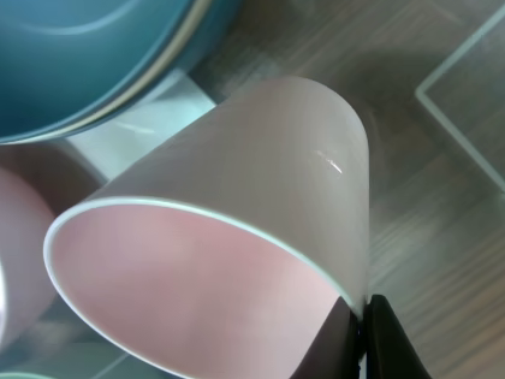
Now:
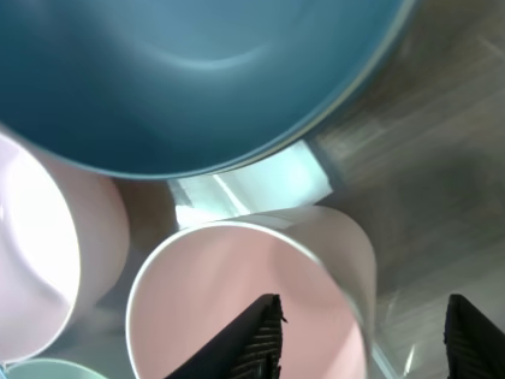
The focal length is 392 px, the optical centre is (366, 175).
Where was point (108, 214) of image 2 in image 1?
[28, 219]
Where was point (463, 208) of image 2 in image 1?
[374, 131]
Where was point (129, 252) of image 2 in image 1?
hidden
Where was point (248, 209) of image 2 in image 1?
hidden
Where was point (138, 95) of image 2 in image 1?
[18, 86]
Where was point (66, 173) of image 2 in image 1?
out of view
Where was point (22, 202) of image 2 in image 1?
out of view
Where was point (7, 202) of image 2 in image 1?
out of view
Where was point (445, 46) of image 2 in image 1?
out of view
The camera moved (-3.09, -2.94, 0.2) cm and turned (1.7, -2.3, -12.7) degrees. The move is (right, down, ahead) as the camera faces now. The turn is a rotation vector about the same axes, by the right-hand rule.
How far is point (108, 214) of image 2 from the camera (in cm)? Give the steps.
In image 1: (28, 219)
Lens distortion: too large to triangulate
Depth by eye ≈ 19.9 cm
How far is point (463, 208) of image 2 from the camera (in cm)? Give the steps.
In image 1: (374, 131)
Lens distortion: small
Corrected for the turn = (374, 131) rotated by (-1.7, 2.3, 12.7) degrees = (398, 147)
Parallax in x = 398 − 463 = -65 px
Pixels from centre = 398 − 366 = 32 px
Depth = (focal length × move right − pixels from centre × move ahead) / parallax = (392 × (-3.09) − 32 × 0.2) / (-65) = (-1211.28 − 6.4) / (-65) = -1217.68 / (-65) = 18.7 cm
